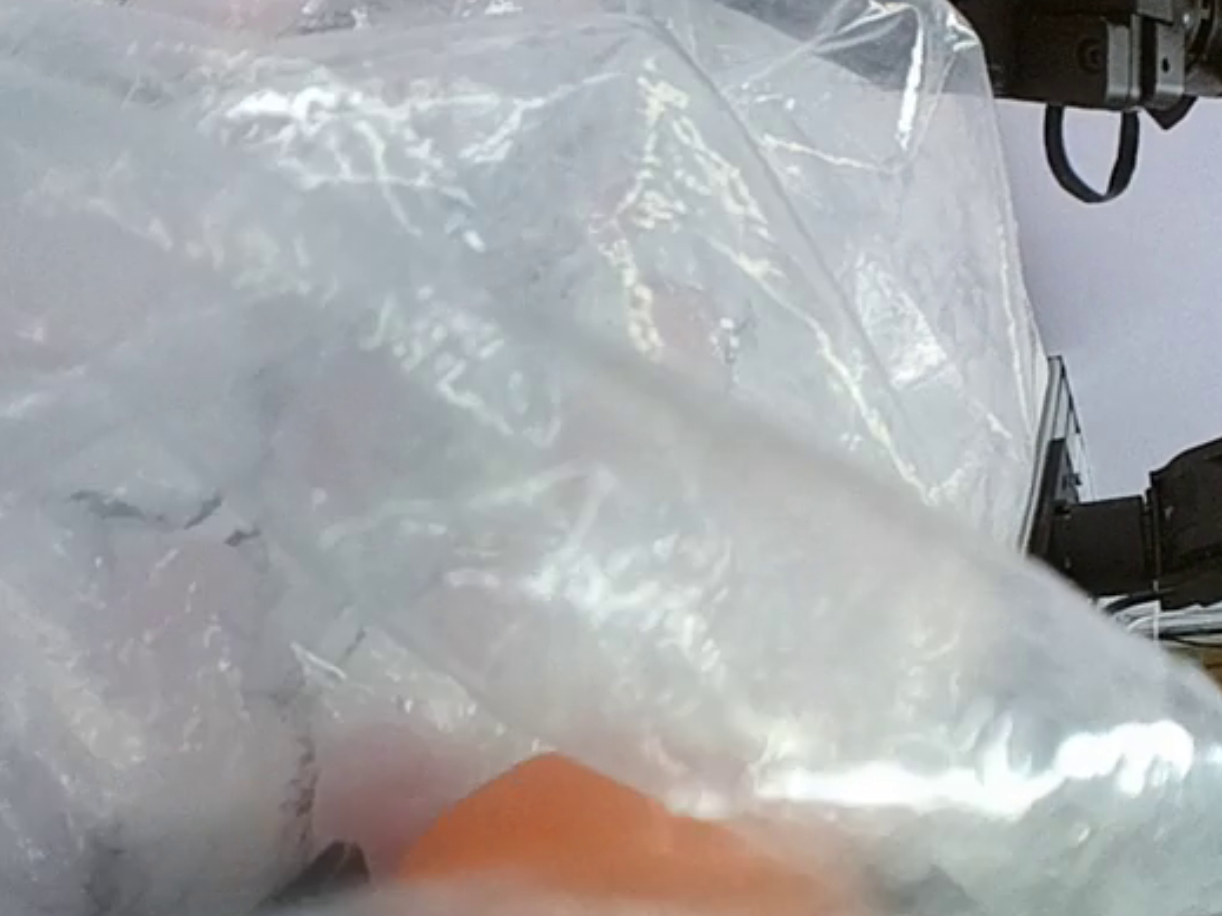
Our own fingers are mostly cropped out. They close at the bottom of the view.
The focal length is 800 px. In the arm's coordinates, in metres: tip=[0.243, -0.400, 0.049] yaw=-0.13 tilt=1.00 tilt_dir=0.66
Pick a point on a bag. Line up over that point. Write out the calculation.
Bag: pixel (554, 415)
Going straight down, the gripper lands at: (552, 870)
Error right in the picture ≈ 0.014 m
Error up in the picture ≈ 0.071 m
Picture right, in the arm's axes = (cos(yaw), sin(yaw)) = (cos(-0.13), sin(-0.13)) = (0.992, -0.130)
Picture up, in the arm's axes = (-sin(yaw), cos(yaw)) = (0.130, 0.992)
Move = error right × picture right + error up × picture up = 0.014 × (0.992, -0.130) + 0.071 × (0.130, 0.992) = (0.023, 0.069) m
Goal = tip + move = (0.243, -0.400) + (0.023, 0.069) = (0.266, -0.331) m
Length of the move = √(0.023² + 0.069²) = 0.073 m
Lined up to begin with (within 0.02 m)? 0.073 ≥ 0.02, so no
